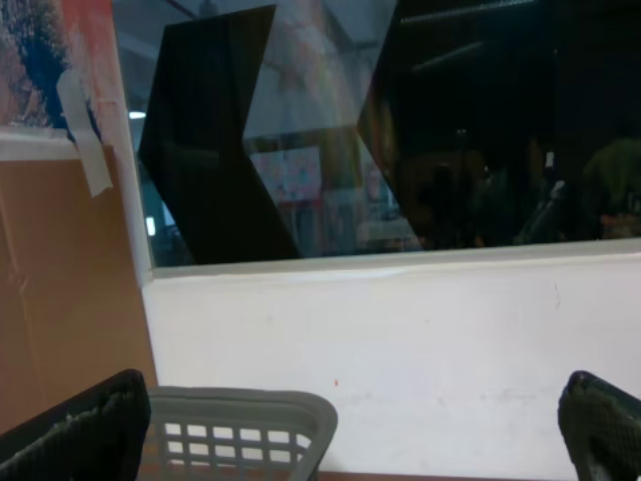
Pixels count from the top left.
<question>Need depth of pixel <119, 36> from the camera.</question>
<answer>78.6cm</answer>
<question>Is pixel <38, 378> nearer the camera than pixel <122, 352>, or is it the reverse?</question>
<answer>Pixel <38, 378></answer>
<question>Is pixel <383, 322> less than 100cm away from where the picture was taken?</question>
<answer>Yes</answer>
